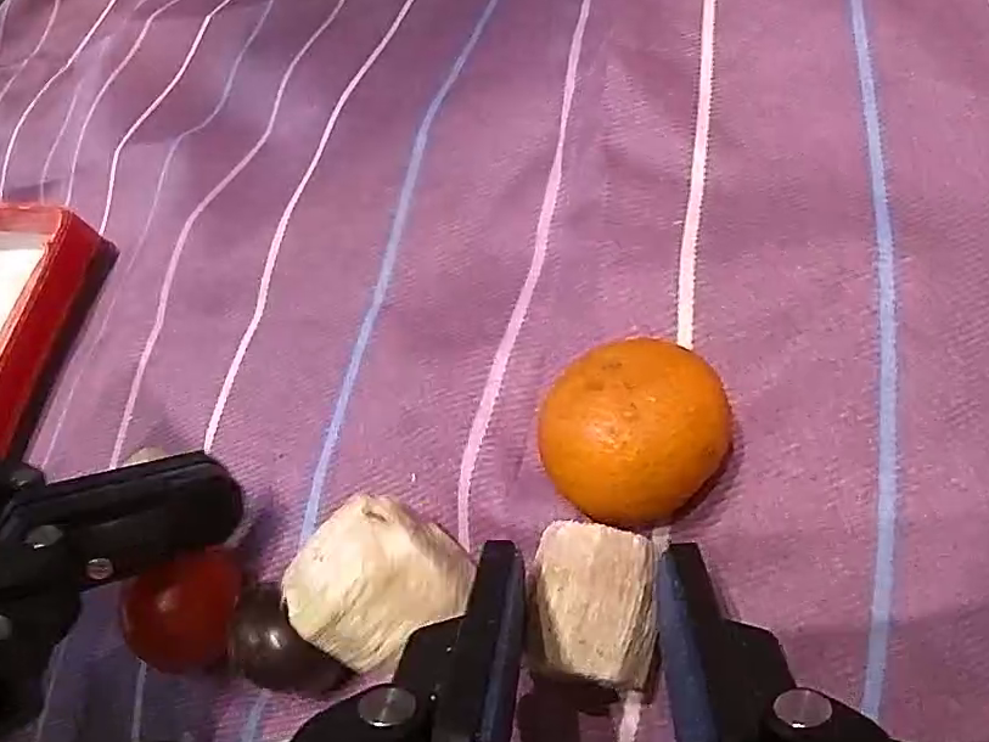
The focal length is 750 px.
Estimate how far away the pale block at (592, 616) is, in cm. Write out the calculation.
True size: about 2.7 cm
Edge pixels: (585, 682), (602, 524)
Size in pixels = sqrt((602 - 585)^2 + (682 - 524)^2) = 159 px
Depth = focal length * true size / size in pixels = 750 * 2.7 / 159 = 12.7 cm
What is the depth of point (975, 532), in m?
0.120
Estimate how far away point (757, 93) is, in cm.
18.2
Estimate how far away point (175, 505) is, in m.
0.138
